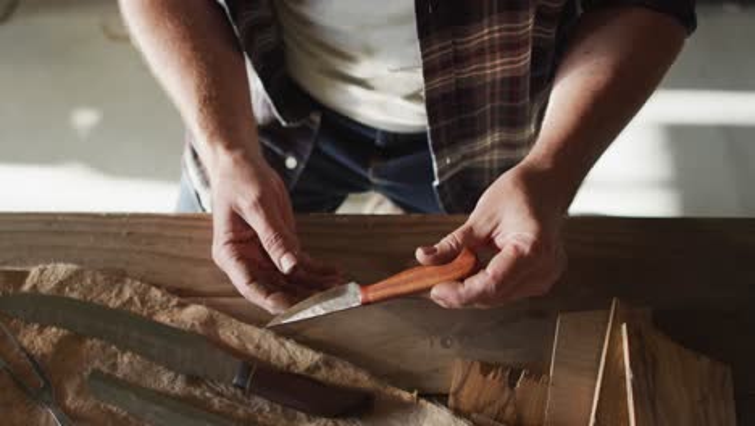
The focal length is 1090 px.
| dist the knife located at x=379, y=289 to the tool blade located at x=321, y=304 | 0.060 m. |
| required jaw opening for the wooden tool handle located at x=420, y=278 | 0.022 m. |
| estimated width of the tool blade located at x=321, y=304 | 0.018 m. |
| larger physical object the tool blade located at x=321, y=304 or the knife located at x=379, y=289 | The knife. |
